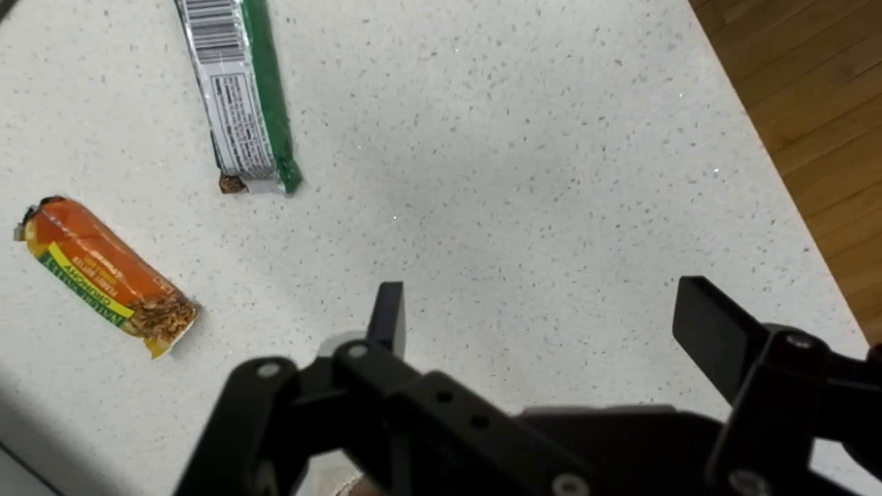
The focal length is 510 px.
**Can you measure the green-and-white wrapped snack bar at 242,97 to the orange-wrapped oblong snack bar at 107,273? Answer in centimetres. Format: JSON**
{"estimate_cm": 16.4}

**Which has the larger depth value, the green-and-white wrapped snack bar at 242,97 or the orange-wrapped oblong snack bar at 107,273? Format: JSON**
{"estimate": "orange-wrapped oblong snack bar"}

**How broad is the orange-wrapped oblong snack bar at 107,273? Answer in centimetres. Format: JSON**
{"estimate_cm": 4.7}

